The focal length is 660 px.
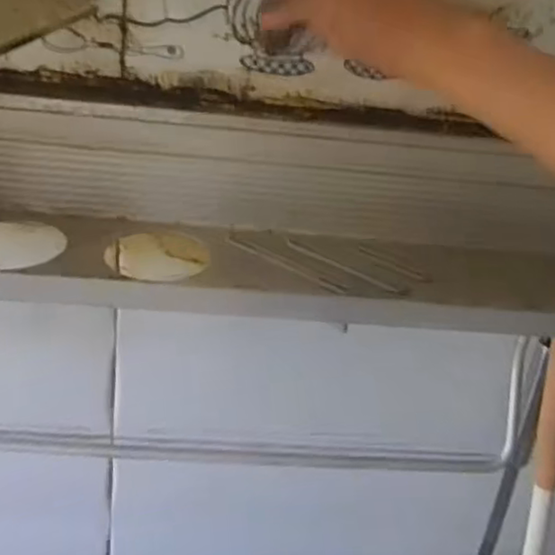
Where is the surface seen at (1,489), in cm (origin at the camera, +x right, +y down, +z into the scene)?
(-25.2, 18.5, 65.1)

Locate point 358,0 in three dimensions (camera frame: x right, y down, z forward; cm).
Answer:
(4.7, -16.3, 36.2)

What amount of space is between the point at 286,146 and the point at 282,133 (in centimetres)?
1.0

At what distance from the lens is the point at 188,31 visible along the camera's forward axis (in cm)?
44.8

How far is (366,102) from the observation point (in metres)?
0.478

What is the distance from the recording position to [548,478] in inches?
22.13

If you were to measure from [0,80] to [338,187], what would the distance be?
10.04 inches

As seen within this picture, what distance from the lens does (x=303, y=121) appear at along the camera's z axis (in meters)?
0.461

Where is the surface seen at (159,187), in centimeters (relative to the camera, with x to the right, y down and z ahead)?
(-8.5, -6.8, 47.3)

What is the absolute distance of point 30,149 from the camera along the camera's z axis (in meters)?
0.451

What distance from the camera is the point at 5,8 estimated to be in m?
0.428

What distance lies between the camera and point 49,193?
0.470 metres

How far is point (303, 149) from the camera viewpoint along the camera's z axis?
47.0cm

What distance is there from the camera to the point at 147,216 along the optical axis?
486mm
